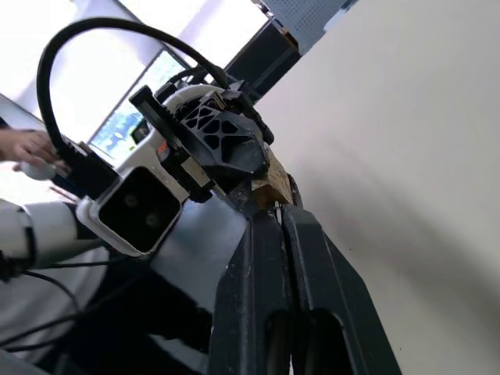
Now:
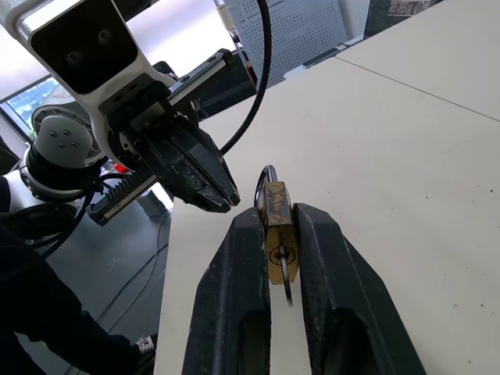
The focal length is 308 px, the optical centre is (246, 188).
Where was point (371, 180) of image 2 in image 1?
[447, 114]
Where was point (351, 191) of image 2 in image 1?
[425, 133]
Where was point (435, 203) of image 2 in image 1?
out of view
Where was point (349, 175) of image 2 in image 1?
[419, 115]
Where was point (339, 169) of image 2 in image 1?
[405, 112]
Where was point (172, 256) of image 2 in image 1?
hidden
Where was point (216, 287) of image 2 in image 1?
on the gripper
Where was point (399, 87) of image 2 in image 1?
out of view
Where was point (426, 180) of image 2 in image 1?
out of view
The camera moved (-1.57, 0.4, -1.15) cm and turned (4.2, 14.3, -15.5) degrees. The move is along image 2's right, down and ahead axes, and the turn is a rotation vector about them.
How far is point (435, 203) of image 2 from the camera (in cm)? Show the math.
Same point in image 1: out of view, so can't triangulate
Depth ≈ 26.4 cm
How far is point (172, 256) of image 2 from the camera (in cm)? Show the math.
Same point in image 1: hidden, so can't triangulate
Depth ≈ 36.3 cm
